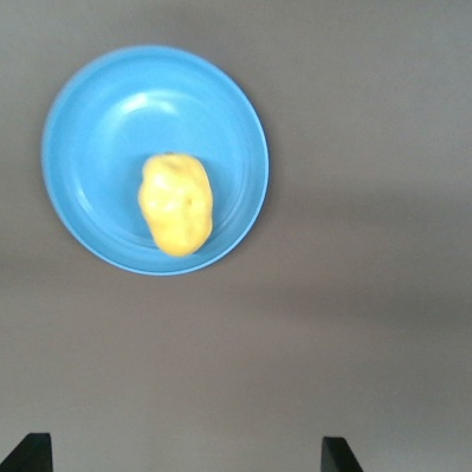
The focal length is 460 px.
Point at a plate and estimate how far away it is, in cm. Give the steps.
Pixel: (144, 101)
Opposite edges: (154, 46), (154, 273)
Size in the image = 273 - 46 = 227 px
Real size ≈ 19.9 cm
Distance = focal length · real size / size in the image = 460 · 19.9 / 227 = 40.3 cm
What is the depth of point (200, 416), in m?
0.533
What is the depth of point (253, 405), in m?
0.527
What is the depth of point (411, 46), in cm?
39.0
